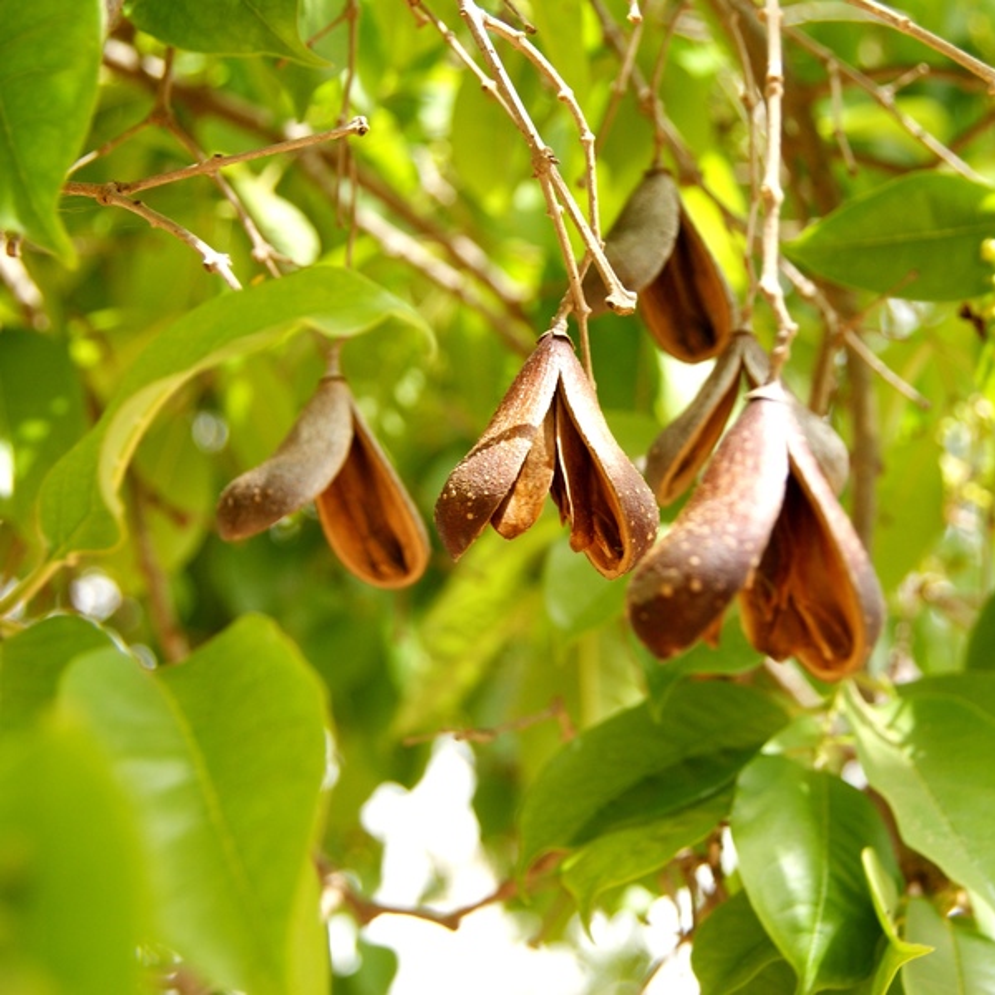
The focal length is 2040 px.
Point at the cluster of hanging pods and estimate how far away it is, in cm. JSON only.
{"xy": [601, 490], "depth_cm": 28.4}
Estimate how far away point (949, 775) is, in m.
0.342
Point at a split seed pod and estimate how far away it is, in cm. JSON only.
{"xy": [763, 554], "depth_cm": 28.6}
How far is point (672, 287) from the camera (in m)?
0.353
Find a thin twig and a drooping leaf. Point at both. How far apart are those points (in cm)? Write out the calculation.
Thin twig: at (158, 223), depth ~ 33.0 cm
Drooping leaf: at (174, 364), depth ~ 30.1 cm
Offset in the image plane ~ 2.7 cm
Depth offset = 33.0 - 30.1 = 2.9 cm
Distance = sqrt(offset in the image plane**2 + depth offset**2) = sqrt(2.7**2 + 2.9**2) = 4.0 cm
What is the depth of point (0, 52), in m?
0.279
